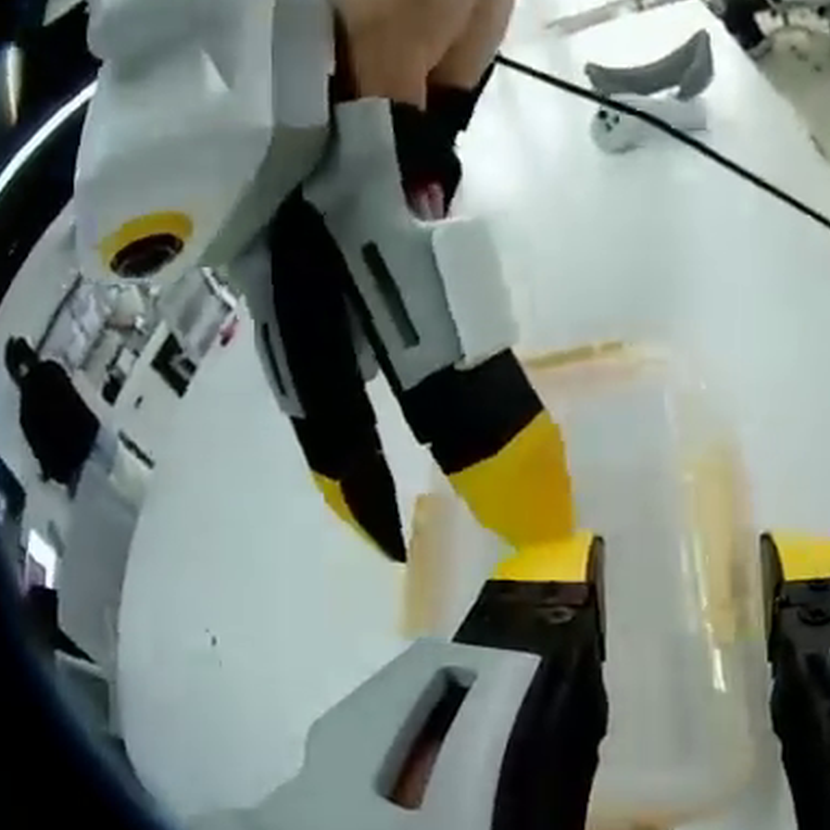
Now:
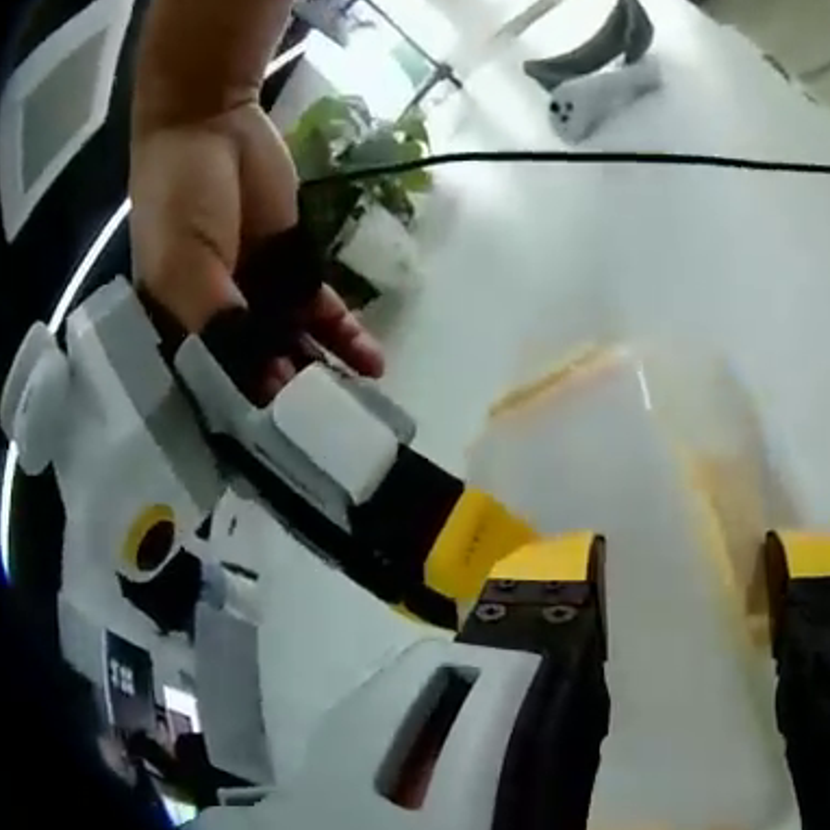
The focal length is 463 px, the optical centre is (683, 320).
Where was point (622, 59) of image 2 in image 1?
[676, 92]
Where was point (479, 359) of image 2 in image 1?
hidden
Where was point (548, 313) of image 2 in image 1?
[546, 299]
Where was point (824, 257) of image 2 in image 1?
[824, 323]
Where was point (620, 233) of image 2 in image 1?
[637, 248]
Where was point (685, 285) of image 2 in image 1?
[690, 312]
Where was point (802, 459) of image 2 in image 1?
[767, 489]
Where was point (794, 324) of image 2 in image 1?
[784, 372]
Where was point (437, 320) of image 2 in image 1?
hidden
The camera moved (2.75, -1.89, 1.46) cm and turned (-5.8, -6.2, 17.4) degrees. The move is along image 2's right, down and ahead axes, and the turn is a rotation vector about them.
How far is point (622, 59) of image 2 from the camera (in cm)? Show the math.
In image 1: (676, 92)
Lens distortion: too large to triangulate
Depth by eye ≈ 50.9 cm
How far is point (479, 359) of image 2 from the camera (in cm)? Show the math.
In image 1: hidden, so can't triangulate
Depth by eye ≈ 35.0 cm
